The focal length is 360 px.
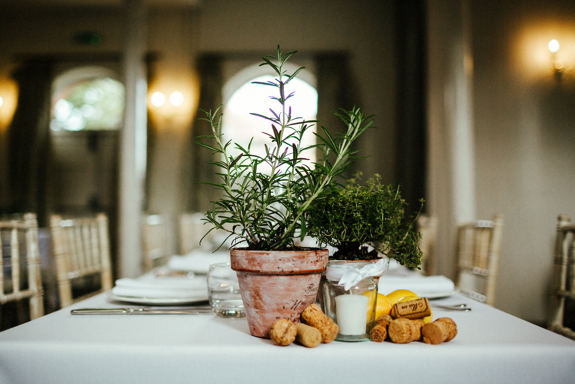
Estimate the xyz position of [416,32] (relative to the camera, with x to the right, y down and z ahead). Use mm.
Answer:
(1348, -1659, 3804)

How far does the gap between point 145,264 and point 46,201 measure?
13.6 feet

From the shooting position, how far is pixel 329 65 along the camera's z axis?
14.8 feet

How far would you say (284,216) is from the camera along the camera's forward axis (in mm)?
536

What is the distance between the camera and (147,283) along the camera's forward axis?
81 centimetres

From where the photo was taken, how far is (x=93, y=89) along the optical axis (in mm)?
5431

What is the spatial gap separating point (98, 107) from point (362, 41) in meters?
3.87

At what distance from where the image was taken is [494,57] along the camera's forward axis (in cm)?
315

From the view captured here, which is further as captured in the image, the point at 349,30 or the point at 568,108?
the point at 349,30

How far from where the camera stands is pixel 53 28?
528 centimetres

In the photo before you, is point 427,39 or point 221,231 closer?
point 427,39

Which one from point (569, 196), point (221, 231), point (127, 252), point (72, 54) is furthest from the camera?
point (72, 54)

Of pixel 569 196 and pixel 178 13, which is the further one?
pixel 178 13

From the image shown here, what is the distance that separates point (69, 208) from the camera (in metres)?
5.17

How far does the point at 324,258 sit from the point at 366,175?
12.4 ft

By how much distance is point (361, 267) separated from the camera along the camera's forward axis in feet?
1.75

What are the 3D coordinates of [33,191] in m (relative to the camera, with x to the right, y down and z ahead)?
(-3.56, -0.01, 5.10)

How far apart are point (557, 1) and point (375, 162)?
6.93 feet

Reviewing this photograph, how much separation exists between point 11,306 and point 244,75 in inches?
141

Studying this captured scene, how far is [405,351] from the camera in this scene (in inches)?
18.6

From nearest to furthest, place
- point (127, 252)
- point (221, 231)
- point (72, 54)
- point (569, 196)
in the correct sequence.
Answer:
point (569, 196)
point (127, 252)
point (221, 231)
point (72, 54)

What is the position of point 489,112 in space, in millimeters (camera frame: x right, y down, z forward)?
(1733, -680, 3123)

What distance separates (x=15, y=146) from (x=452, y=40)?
5.74 metres
